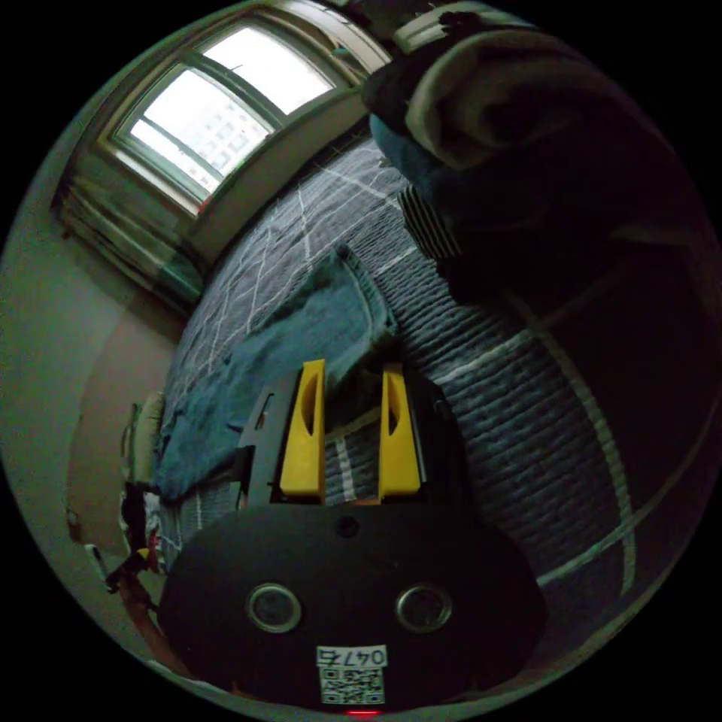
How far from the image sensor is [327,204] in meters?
0.48

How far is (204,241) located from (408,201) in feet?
6.66

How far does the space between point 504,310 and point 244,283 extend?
2.360ft

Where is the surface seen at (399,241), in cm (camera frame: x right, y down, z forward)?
(4.7, -16.5, 24.7)

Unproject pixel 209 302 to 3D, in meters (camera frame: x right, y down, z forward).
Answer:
(-0.810, -0.341, 0.909)

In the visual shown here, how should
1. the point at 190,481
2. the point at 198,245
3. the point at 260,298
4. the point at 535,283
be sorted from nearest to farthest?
the point at 535,283, the point at 190,481, the point at 260,298, the point at 198,245

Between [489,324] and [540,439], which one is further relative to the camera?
[489,324]

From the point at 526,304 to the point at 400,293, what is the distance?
12.2 cm

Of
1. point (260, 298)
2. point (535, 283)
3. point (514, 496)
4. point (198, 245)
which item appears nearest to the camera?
point (514, 496)

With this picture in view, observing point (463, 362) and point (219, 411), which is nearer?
point (463, 362)

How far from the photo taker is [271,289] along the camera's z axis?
0.43 meters

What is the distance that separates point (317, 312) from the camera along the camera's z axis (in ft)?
0.88

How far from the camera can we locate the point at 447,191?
0.07 meters

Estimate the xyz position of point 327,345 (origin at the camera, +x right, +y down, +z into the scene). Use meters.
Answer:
(-0.041, -0.025, 0.232)

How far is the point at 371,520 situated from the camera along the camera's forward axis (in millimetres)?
47

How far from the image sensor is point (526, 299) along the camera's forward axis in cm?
13.6

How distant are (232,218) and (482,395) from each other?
204.0 cm

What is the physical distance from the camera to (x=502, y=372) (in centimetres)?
13.3

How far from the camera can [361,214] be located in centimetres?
33.8

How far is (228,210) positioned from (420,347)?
1.98 m

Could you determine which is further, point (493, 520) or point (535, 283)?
point (535, 283)

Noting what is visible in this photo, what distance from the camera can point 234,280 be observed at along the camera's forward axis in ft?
2.31

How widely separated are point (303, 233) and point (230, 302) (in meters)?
0.34
